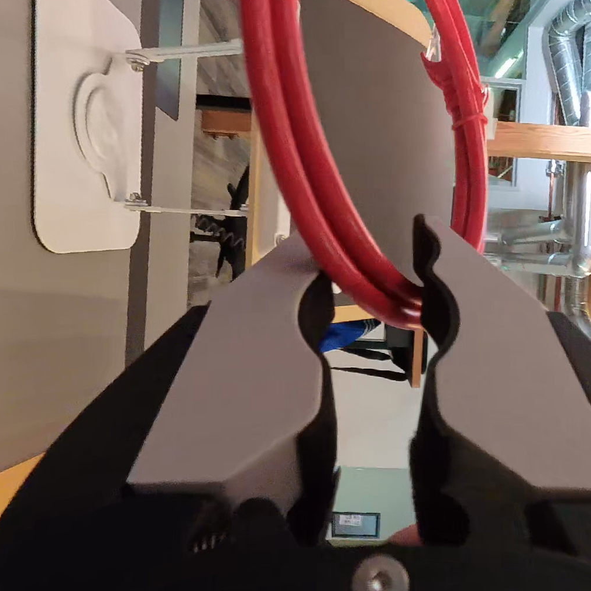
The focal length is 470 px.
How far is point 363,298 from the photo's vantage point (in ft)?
0.36

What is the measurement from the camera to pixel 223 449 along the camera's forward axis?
72mm

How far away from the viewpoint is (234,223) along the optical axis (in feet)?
5.80

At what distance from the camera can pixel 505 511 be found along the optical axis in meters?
0.06

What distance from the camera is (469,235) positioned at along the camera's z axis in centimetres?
12.8

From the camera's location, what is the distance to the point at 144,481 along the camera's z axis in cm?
7.0

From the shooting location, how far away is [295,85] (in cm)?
9.7

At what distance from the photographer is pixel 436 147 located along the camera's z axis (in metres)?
0.55
